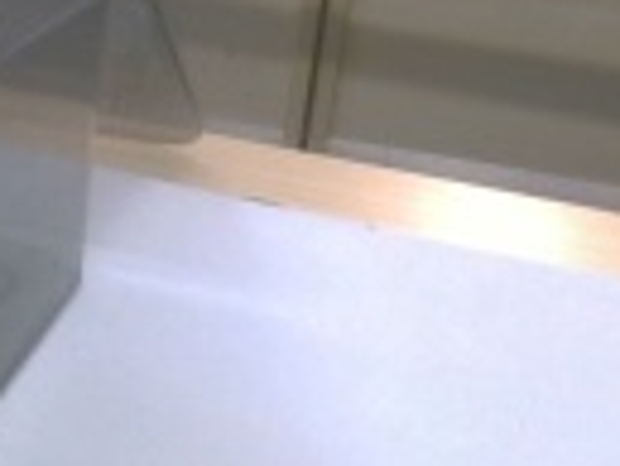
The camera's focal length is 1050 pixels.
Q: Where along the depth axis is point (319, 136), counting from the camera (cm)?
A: Around 158 cm.
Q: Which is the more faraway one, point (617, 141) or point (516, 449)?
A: Point (617, 141).
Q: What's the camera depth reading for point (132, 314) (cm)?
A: Around 32 cm.
